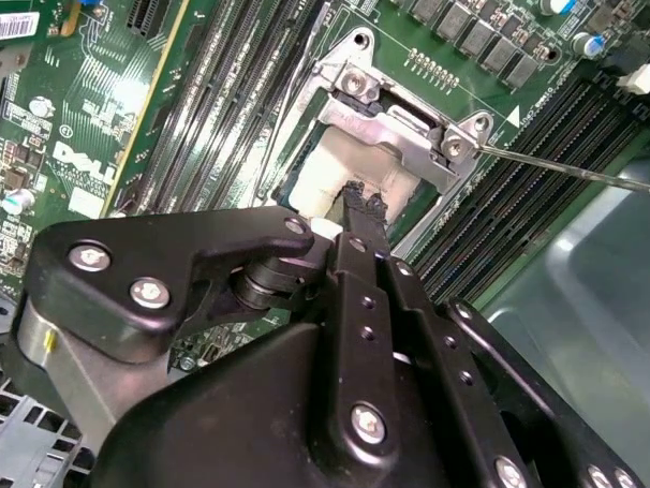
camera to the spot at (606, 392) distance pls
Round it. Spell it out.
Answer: fourteen centimetres
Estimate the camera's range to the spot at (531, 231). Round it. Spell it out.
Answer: nineteen centimetres
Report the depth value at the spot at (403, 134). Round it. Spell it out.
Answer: fifteen centimetres
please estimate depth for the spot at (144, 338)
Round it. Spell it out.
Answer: seven centimetres
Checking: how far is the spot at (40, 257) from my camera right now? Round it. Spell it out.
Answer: seven centimetres
